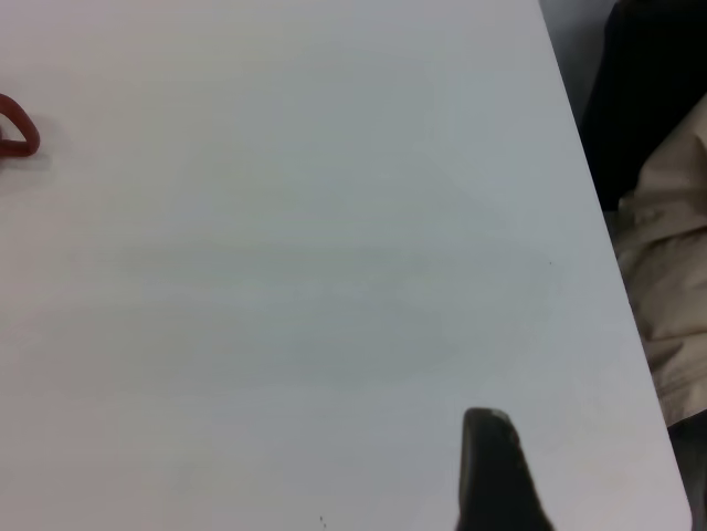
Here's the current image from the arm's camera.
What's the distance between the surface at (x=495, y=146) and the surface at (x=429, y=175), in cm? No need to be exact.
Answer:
7 centimetres.
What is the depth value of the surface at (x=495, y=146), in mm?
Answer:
580 millimetres.
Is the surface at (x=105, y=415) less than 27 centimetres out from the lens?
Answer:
No.
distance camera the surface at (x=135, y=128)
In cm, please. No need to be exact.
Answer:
56 centimetres.
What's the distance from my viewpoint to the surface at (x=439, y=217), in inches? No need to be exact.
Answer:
21 inches.
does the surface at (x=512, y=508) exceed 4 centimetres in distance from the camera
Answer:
Yes.
